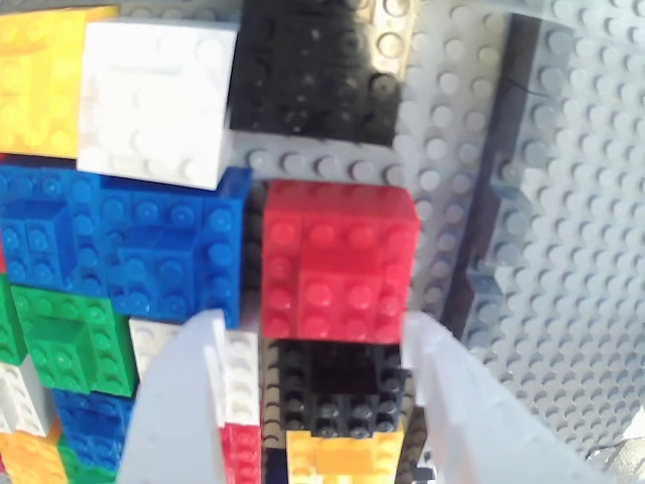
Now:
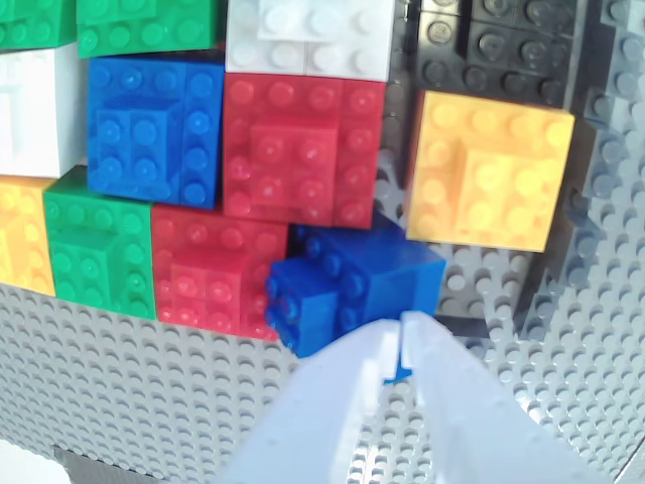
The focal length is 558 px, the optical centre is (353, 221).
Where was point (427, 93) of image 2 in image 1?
[288, 433]
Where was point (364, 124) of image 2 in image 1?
[246, 446]
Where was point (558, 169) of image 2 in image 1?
[389, 464]
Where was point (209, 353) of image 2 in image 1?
out of view
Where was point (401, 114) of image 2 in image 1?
[277, 405]
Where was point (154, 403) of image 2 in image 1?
out of view
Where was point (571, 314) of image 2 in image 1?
out of view
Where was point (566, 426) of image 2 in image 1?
out of view
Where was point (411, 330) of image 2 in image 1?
on the gripper
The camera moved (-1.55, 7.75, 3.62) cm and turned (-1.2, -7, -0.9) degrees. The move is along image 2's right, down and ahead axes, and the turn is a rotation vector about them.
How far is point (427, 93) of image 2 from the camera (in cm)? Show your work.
Same point in image 1: (288, 433)
Lens distortion: too large to triangulate
Depth ≈ 10.2 cm
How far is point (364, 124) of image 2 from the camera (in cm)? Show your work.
Same point in image 1: (246, 446)
Lens distortion: too large to triangulate
Depth ≈ 10.6 cm
